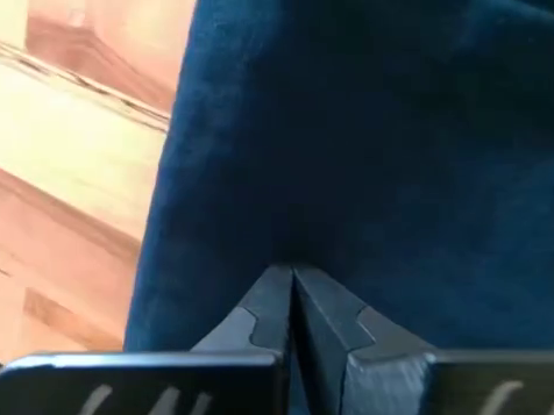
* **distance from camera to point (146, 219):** 10.9 cm
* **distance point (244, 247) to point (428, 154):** 5.3 cm
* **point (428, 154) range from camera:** 9.2 cm
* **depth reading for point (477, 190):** 9.3 cm
